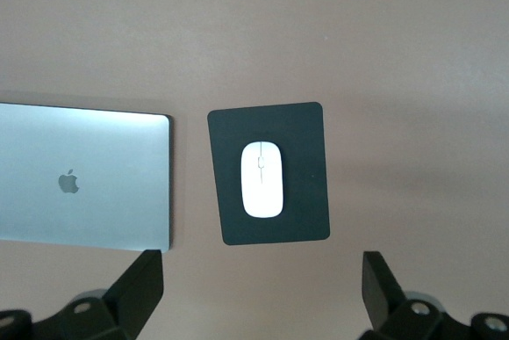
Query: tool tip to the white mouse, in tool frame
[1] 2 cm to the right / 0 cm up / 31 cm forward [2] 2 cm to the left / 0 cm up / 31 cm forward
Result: 2
